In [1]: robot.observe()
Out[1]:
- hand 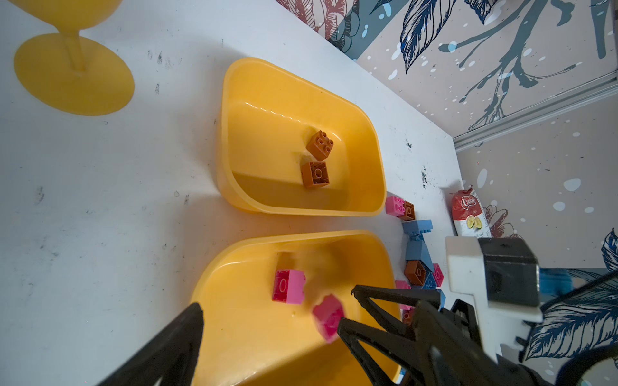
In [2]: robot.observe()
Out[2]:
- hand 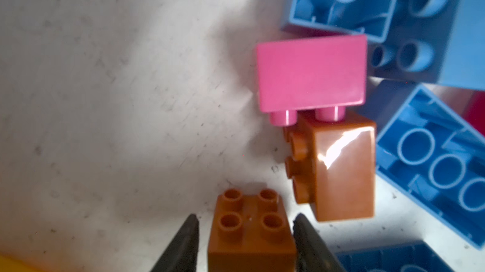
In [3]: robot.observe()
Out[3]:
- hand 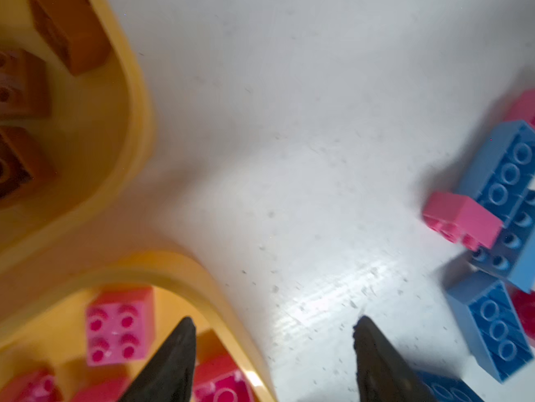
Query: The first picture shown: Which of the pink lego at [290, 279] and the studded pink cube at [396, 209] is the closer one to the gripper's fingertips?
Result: the pink lego
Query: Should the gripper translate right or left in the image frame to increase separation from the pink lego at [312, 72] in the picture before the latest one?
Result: left
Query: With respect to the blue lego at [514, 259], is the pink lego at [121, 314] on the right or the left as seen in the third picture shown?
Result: left
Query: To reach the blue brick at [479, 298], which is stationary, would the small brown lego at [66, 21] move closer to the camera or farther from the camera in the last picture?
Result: farther
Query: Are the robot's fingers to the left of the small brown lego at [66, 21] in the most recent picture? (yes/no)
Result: no
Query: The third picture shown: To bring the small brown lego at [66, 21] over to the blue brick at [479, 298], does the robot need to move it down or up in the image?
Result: down
